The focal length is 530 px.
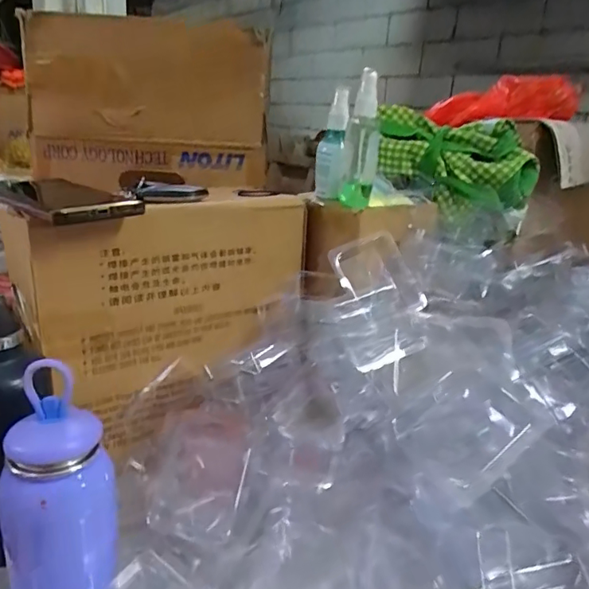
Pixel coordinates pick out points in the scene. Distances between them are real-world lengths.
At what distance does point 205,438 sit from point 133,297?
5.85 inches

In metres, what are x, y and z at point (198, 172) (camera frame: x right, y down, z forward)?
(-0.135, -0.172, 0.745)

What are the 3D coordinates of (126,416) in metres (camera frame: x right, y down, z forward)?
(-0.168, 0.122, 0.527)

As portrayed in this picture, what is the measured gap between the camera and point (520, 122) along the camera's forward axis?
0.68 m

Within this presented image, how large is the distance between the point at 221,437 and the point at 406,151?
0.40 metres

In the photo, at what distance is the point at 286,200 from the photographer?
573 millimetres

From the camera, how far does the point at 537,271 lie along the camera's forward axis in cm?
57.7

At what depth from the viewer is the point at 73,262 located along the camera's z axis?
462 millimetres

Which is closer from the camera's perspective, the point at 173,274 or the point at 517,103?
the point at 173,274

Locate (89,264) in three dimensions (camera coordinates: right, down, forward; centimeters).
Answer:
(-18.1, -2.6, 46.8)

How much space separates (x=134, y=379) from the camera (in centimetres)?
52.4

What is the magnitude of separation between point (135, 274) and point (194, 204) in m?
0.09

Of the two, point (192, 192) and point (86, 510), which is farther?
point (192, 192)

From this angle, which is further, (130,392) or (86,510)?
(130,392)

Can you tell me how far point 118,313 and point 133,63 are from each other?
0.33 meters

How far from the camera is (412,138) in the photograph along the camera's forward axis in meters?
0.65

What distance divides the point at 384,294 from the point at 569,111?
451 mm

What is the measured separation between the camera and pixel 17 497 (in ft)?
1.12

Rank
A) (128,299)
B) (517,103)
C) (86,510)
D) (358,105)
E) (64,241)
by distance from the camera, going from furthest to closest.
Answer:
1. (517,103)
2. (358,105)
3. (128,299)
4. (64,241)
5. (86,510)

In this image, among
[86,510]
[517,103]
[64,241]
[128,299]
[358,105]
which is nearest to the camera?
[86,510]

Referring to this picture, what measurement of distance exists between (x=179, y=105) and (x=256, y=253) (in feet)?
1.22

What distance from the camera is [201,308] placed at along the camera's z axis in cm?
54.5

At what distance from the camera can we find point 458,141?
63.9 cm
